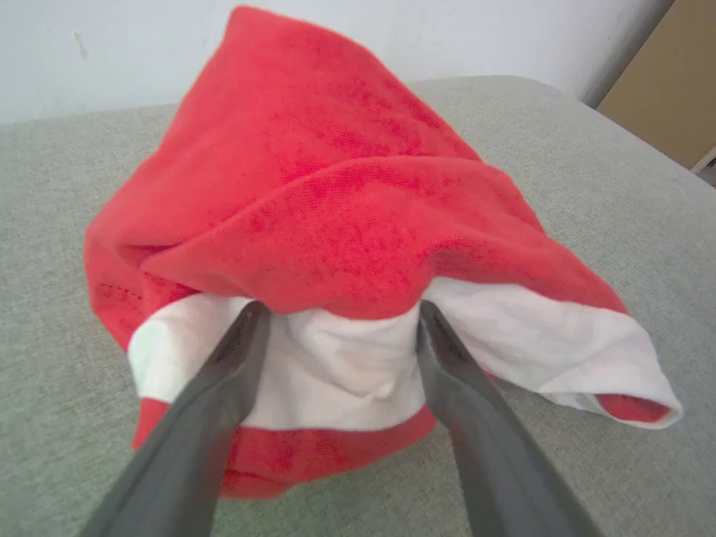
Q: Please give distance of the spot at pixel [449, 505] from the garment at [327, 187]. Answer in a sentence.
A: The straight-line distance between the spot at pixel [449, 505] and the garment at [327, 187] is 10.7 cm.
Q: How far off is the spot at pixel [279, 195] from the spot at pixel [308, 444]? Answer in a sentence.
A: distance from the spot at pixel [308, 444] to the spot at pixel [279, 195] is roughly 6.6 cm
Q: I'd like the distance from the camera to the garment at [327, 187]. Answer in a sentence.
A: The garment at [327, 187] is at a depth of 8.1 cm.
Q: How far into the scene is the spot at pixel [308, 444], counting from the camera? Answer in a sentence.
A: The distance between the lens and the spot at pixel [308, 444] is 9.8 cm.
